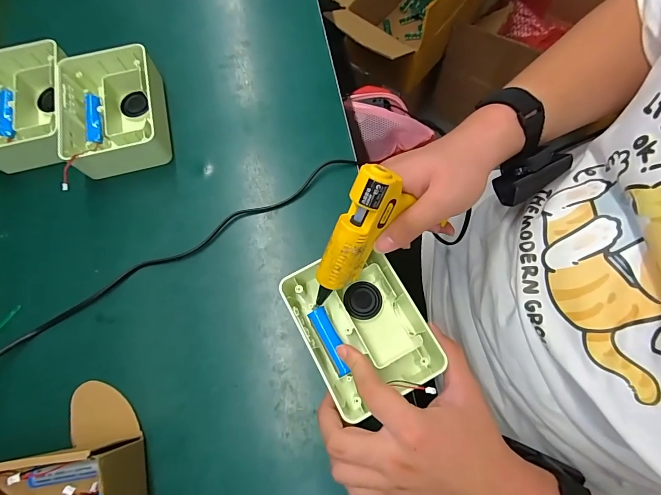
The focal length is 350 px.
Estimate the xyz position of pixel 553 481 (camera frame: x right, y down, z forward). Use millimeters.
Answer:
(176, 185, 279)

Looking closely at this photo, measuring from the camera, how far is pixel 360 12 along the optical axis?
0.959 m

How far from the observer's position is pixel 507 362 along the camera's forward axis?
351 mm

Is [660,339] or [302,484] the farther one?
[302,484]

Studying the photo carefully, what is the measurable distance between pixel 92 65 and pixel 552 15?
47.94 inches

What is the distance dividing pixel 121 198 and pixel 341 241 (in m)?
0.289

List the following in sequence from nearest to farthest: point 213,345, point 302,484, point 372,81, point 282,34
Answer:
point 302,484
point 213,345
point 282,34
point 372,81

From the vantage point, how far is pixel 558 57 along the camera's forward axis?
32.8 centimetres

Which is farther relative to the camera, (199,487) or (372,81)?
(372,81)

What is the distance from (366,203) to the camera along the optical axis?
0.904 ft

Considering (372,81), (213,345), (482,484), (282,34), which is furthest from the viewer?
(372,81)

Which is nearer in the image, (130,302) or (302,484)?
(302,484)

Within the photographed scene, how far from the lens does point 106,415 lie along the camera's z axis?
0.345 m

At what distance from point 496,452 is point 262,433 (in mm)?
204

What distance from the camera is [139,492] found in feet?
0.998

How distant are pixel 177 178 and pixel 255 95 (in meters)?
0.146

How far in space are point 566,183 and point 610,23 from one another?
0.488 feet

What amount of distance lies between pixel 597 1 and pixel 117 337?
1415mm

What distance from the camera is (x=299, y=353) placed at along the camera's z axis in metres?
0.359

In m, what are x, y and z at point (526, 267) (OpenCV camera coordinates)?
(0.185, 0.019, 0.335)

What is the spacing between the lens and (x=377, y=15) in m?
1.020

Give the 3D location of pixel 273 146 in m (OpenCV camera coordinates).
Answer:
(-0.070, -0.125, 0.436)

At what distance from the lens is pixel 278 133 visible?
1.448ft
